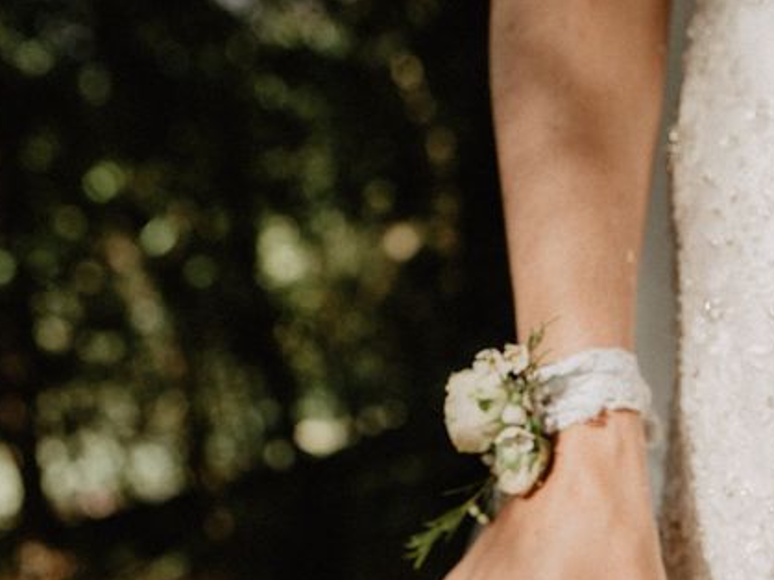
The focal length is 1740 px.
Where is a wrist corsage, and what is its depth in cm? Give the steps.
Location: (525, 420)
Edges: (407, 547), (616, 348)
Span in the image = √((616 - 407)² + (547 - 348)²) = 289 px
Actual span ≈ 12.2 cm
Distance = focal length · actual span / span in the image = 1740 · 12.2 / 289 = 73.5 cm
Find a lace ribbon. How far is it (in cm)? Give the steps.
Location: (593, 388)
Edges: (542, 388), (651, 392)
Span in the image = √((651 - 542)² + (392 - 388)²) = 109 px
Actual span ≈ 4.6 cm
Distance = focal length · actual span / span in the image = 1740 · 4.6 / 109 = 73.4 cm
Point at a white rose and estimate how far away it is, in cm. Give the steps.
Location: (475, 407)
Edges: (470, 453), (479, 364)
Span in the image = √((479 - 470)² + (453 - 364)²) = 89 px
Actual span ≈ 3.8 cm
Distance = focal length · actual span / span in the image = 1740 · 3.8 / 89 = 74.3 cm
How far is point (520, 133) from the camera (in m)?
0.765
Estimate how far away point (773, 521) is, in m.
0.723
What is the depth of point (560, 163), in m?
0.754
